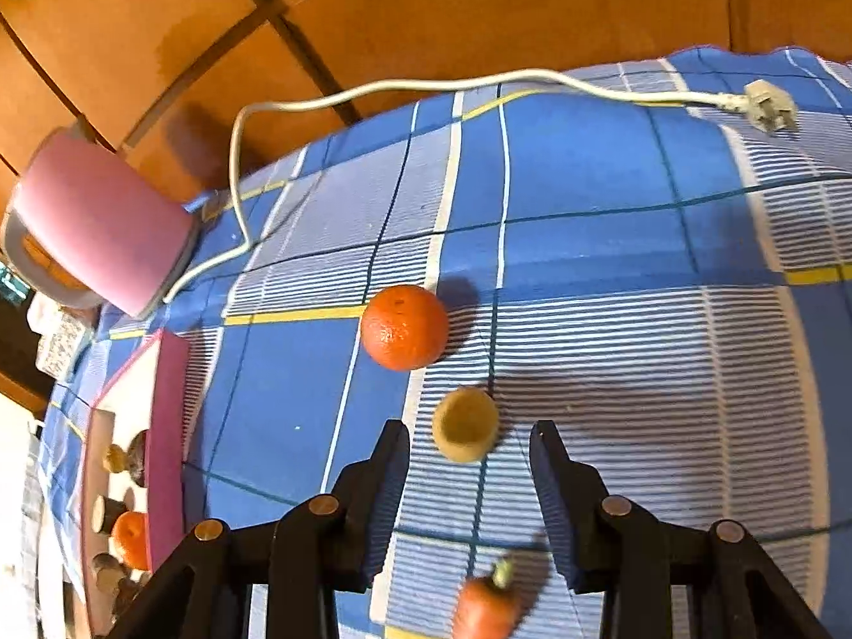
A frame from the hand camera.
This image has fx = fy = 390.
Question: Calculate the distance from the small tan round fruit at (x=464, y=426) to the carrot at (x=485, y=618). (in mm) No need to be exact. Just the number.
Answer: 71

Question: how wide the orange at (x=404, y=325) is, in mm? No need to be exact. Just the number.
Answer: 38

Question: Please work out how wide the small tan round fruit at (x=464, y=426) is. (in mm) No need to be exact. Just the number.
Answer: 25

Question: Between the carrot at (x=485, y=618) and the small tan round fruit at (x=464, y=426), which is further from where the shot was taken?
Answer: small tan round fruit

